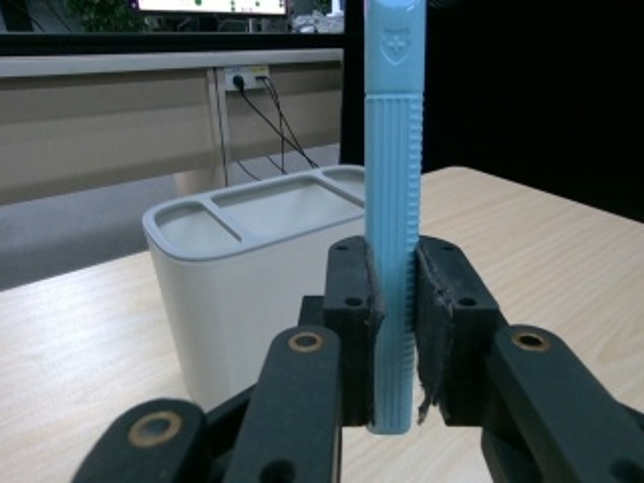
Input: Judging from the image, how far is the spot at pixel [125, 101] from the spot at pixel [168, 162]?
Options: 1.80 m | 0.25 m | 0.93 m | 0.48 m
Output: 0.25 m
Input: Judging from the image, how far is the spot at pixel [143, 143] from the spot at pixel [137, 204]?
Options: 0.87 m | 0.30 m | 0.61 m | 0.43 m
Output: 0.87 m
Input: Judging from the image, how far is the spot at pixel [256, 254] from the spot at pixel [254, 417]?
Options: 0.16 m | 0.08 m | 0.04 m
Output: 0.16 m
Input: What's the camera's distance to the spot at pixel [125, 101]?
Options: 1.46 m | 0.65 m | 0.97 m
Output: 1.46 m
